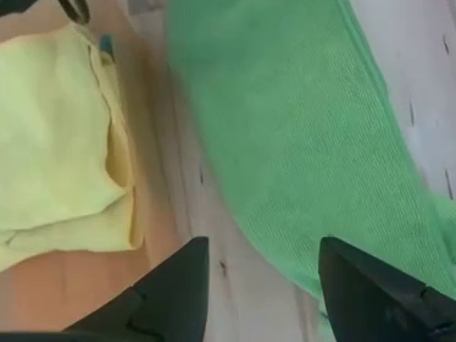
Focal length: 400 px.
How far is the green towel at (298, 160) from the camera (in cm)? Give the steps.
Actual size ≈ 14.2 cm
Endpoints: (230, 207), (388, 101)
Apparent size = sqrt((388 - 230)^2 + (207 - 101)^2) = 190 px
Distance = focal length * actual size / apparent size = 400 * 14.2 / 190 = 29.9 cm
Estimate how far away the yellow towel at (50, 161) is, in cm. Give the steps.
Actual size ≈ 17.3 cm
Endpoints: (30, 36), (65, 249)
Apparent size = sqrt((65 - 30)^2 + (249 - 36)^2) = 216 px
Distance = focal length * actual size / apparent size = 400 * 17.3 / 216 = 32.0 cm
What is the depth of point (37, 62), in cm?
31.7
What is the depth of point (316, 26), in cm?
30.8
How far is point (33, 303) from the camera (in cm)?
35.6
